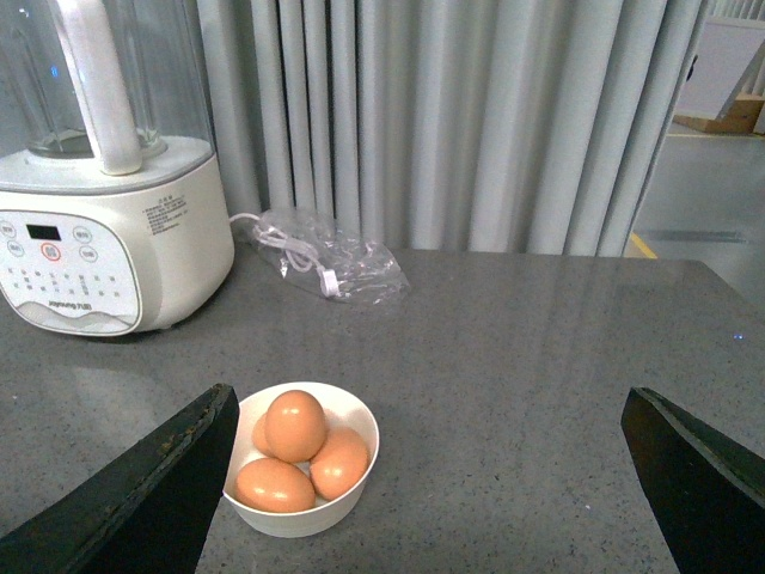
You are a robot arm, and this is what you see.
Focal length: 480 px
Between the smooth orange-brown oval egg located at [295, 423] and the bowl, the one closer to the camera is the smooth orange-brown oval egg.
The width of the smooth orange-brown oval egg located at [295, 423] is 4.2cm.
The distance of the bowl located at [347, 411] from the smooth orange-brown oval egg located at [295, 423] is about 7.1cm.
